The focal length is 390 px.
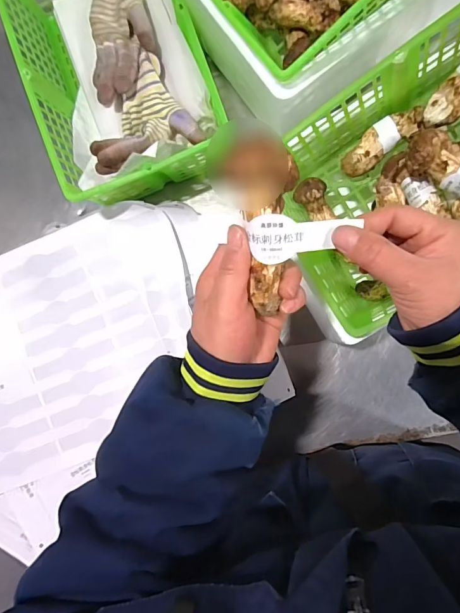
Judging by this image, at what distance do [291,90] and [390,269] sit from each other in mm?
287

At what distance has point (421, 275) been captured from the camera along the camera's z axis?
9.00 inches

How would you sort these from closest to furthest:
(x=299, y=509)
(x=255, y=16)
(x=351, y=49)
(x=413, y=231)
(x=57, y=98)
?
(x=413, y=231), (x=299, y=509), (x=351, y=49), (x=255, y=16), (x=57, y=98)

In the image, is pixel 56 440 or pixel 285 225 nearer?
pixel 285 225

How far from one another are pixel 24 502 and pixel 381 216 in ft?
2.03

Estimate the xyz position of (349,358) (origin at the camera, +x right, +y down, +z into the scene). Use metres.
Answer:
(0.167, 0.072, 0.527)

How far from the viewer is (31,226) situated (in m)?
0.63

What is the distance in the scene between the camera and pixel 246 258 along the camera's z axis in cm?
26.2

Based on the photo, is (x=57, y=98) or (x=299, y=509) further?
(x=57, y=98)

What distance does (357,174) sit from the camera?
1.429 ft

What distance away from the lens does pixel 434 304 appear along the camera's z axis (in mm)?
229

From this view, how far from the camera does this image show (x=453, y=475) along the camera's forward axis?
0.37 metres

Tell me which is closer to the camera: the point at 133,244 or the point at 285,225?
the point at 285,225

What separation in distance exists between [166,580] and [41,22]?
0.71m

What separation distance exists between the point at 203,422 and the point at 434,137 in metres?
0.33

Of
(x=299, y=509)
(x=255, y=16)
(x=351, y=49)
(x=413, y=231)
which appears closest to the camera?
(x=413, y=231)

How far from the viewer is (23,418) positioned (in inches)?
22.98

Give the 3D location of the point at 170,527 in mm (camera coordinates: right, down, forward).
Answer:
(-39, 149, 265)

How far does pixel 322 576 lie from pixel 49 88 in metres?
0.62

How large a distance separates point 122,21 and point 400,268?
508 mm

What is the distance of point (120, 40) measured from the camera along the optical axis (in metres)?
0.50

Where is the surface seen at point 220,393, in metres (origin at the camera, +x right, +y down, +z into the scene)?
(-0.005, 0.061, 0.271)

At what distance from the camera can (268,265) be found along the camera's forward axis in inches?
10.22
